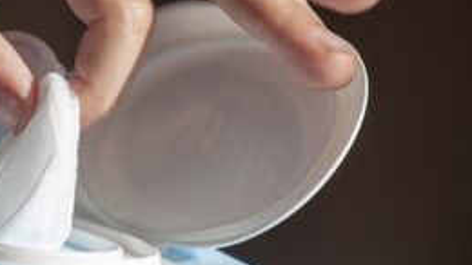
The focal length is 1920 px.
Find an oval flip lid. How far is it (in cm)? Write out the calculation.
Pixel: (213, 137)
Edge pixels: (78, 184), (365, 82)
Size in pixels = sqrt((365 - 78)^2 + (184 - 82)^2) = 305 px
Physical size: about 7.9 cm
Distance from the camera = focal length * physical size / size in pixels = 1920 * 7.9 / 305 = 49.7 cm
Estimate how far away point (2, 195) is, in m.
0.442
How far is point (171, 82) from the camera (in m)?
0.521
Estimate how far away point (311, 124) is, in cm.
47.5
